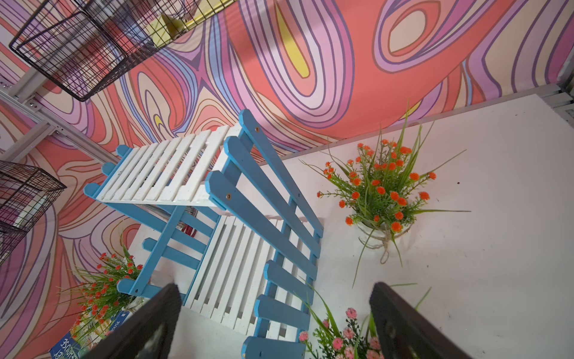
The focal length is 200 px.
Input: In your own frame, how far and which ways do you need to move to touch the pink plant seen at (351, 313)? Give it in millimeters. Reply in plain English.
Output: Head 78 mm right, 126 mm down and 69 mm forward.
